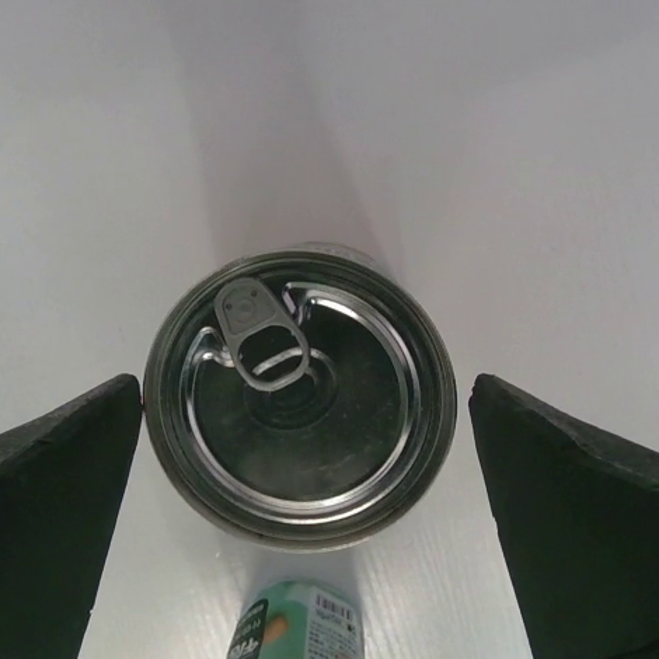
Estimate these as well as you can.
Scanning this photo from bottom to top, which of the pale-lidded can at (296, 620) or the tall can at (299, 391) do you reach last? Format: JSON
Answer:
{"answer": "the tall can"}
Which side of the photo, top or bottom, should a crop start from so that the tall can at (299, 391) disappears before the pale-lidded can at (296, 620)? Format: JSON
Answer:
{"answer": "top"}
